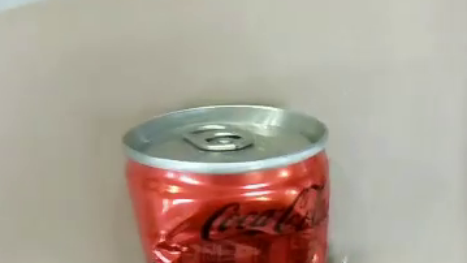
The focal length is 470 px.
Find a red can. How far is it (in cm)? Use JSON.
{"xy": [229, 181], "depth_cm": 10.7}
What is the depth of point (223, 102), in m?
0.139
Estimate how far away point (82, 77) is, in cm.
13.3
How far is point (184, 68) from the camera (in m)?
0.135
